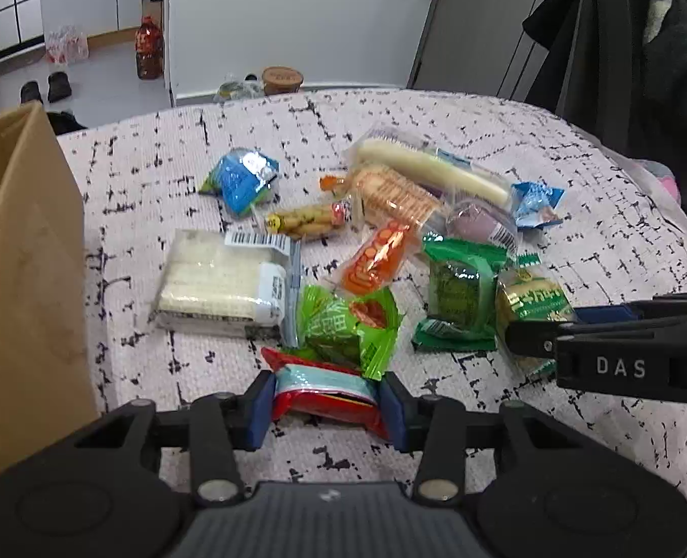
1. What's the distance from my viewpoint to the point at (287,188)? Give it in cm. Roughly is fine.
26 cm
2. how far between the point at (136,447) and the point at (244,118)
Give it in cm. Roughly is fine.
30 cm
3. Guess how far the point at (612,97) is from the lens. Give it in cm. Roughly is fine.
35 cm
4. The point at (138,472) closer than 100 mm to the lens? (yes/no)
Yes
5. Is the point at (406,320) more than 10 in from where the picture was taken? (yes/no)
No
